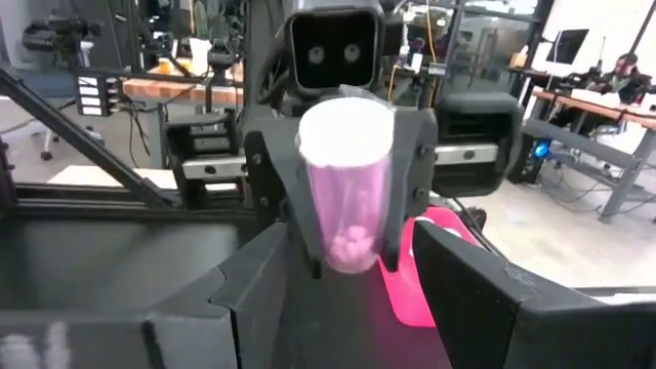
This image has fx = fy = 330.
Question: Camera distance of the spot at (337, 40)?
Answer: ~16.9 cm

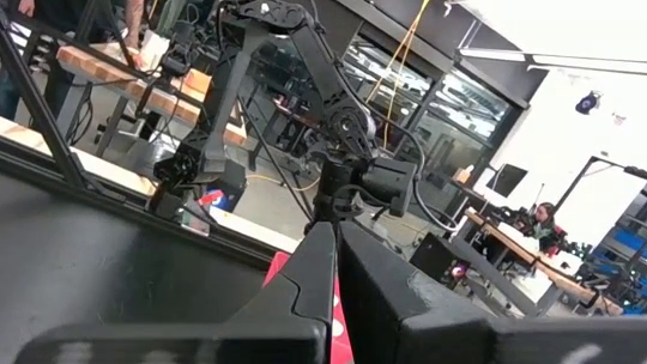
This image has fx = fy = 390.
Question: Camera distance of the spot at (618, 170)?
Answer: ~361.3 cm

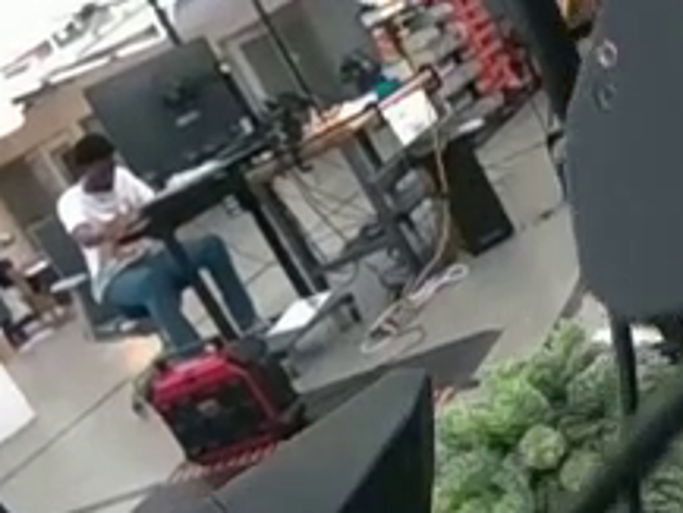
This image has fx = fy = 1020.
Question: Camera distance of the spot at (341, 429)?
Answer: ~9.1 cm

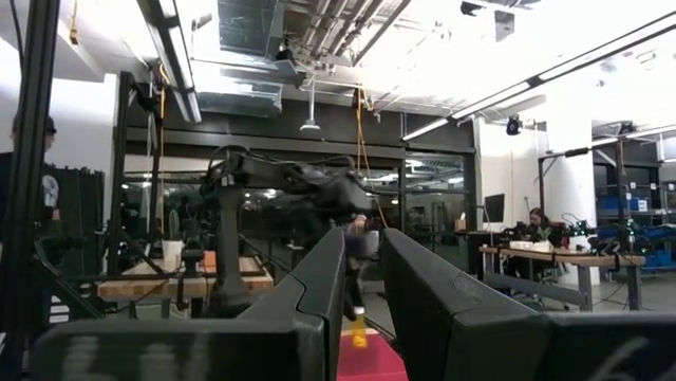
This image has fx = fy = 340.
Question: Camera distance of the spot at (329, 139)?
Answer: ~491.1 cm

